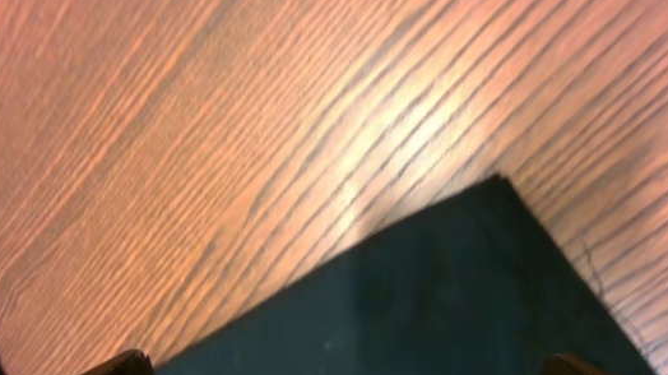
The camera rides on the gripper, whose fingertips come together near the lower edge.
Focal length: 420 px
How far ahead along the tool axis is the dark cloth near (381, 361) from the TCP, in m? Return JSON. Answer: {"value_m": 0.103}
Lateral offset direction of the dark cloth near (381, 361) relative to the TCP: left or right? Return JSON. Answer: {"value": "right"}
